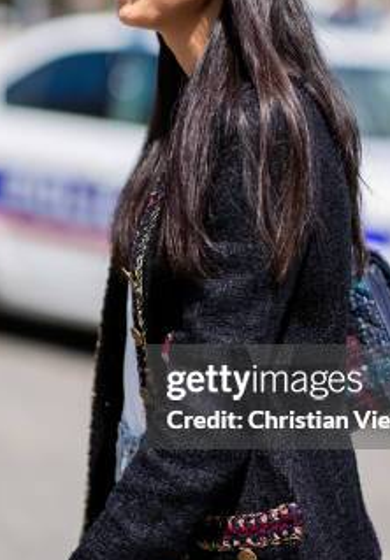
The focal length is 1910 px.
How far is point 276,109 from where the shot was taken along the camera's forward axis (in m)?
2.38

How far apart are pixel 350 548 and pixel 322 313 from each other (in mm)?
299

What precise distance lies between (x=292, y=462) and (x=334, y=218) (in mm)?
308

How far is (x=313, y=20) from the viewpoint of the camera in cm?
261

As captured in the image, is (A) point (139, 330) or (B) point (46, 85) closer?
(A) point (139, 330)

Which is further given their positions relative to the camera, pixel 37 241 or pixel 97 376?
pixel 37 241

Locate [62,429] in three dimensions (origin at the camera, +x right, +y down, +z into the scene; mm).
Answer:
(-513, 577, 7434)

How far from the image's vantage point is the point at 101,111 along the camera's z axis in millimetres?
8765

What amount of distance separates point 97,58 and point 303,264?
6.64 metres

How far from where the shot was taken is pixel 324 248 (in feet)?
7.81

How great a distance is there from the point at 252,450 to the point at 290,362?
0.40ft

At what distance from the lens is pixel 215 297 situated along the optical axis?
2.32 metres

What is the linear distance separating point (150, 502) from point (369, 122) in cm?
601

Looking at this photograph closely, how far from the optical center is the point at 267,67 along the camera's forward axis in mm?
2421

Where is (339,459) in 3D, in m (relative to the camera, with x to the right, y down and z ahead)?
(0.18, 0.23, 2.43)

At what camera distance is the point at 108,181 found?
27.4ft

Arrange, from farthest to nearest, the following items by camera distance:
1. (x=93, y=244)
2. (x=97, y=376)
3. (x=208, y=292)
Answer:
1. (x=93, y=244)
2. (x=97, y=376)
3. (x=208, y=292)

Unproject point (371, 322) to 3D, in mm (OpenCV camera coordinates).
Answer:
(234, 56, 2542)

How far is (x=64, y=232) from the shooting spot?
8.61 metres

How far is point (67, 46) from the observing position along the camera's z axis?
9.12 m

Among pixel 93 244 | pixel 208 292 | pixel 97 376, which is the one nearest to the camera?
pixel 208 292

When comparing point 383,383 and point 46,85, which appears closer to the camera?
point 383,383

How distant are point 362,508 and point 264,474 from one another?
20 cm
